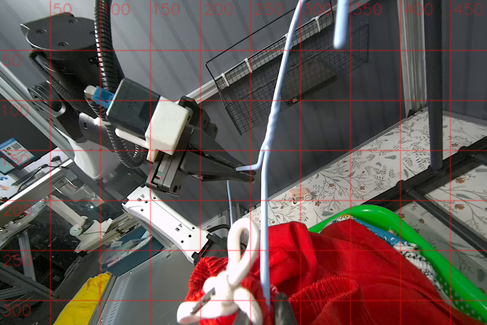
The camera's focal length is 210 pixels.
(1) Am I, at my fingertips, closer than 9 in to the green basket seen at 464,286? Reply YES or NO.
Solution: NO
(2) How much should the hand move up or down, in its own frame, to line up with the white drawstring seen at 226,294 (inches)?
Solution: up 0.6 in
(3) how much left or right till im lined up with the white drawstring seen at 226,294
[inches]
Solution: left 0.7 in
